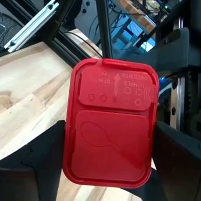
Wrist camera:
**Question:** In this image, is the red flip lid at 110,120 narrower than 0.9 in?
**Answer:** No

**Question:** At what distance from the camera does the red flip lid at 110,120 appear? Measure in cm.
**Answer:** The estimated depth of the red flip lid at 110,120 from the camera is 9.4 cm.

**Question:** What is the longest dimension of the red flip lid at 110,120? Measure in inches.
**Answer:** Judging from the image, the red flip lid at 110,120 is about 2.6 in long.

